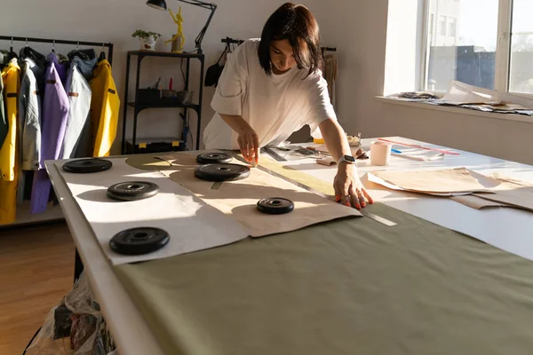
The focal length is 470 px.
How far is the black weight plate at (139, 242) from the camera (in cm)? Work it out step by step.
Edges: (109, 244), (170, 238)
Actual span ≈ 11.4 cm
Span in pixels = √((170 − 109)² + (244 − 238)²) = 61 px
Depth = focal length × actual span / span in pixels = 470 × 11.4 / 61 = 87.8 cm
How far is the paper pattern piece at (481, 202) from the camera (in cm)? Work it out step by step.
Edges: (450, 197), (506, 205)
Actual span ≈ 15.3 cm
Span in pixels = √((506 − 450)² + (205 − 197)²) = 57 px
Depth = focal length × actual span / span in pixels = 470 × 15.3 / 57 = 126.2 cm
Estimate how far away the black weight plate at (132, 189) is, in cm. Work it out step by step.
Edges: (106, 191), (157, 191)
Actual span ≈ 12.8 cm
Span in pixels = 157 − 106 = 51 px
Depth = focal length × actual span / span in pixels = 470 × 12.8 / 51 = 118.0 cm
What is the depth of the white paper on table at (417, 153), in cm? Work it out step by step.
Edges: (390, 150), (442, 157)
Actual span ≈ 21.2 cm
Span in pixels = √((442 − 390)² + (157 − 150)²) = 52 px
Depth = focal length × actual span / span in pixels = 470 × 21.2 / 52 = 191.6 cm
